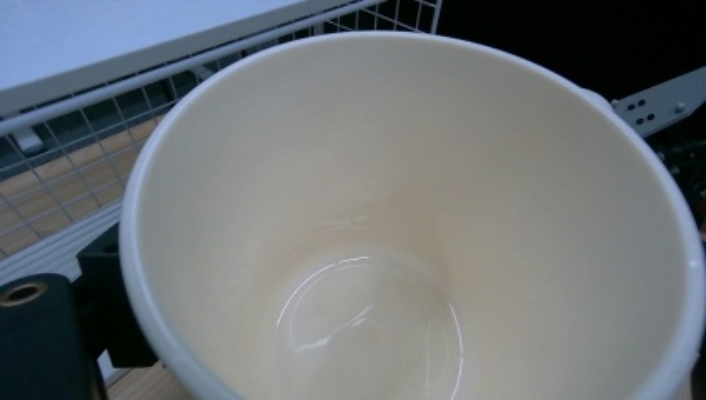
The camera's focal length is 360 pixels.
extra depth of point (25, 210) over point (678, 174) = 5.2 cm.
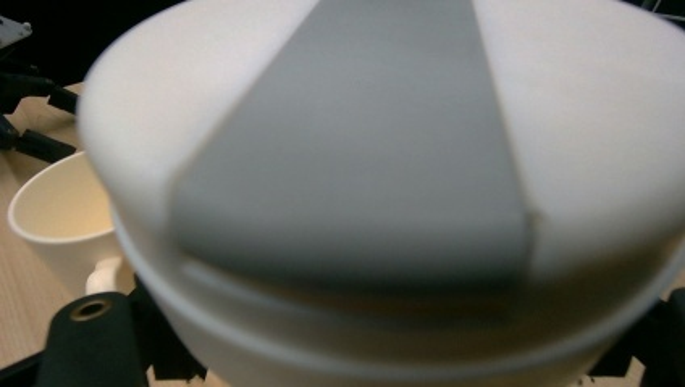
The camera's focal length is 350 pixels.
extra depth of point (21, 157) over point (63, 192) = 14.9 cm.
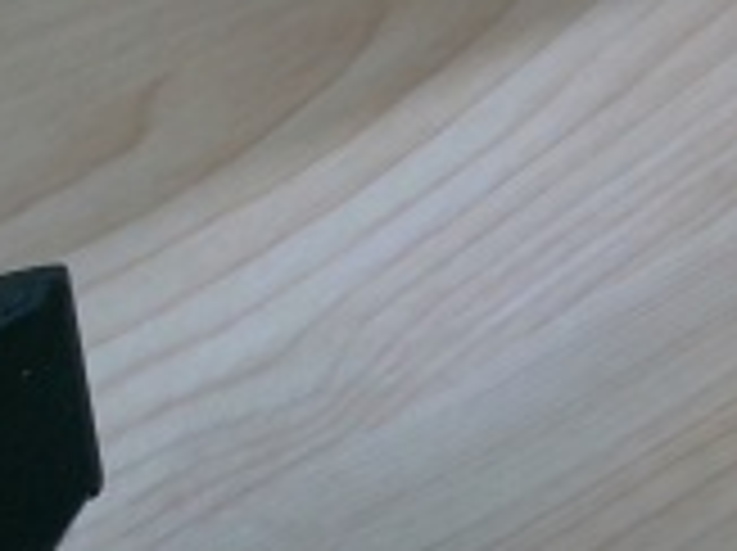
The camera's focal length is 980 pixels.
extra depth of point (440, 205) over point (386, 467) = 2.7 cm.
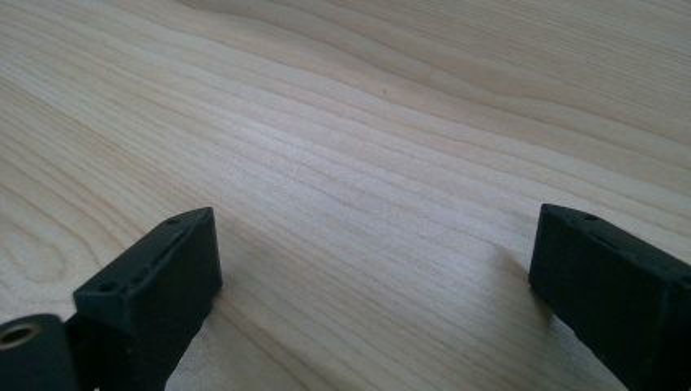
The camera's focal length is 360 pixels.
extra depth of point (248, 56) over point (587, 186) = 2.8 cm.
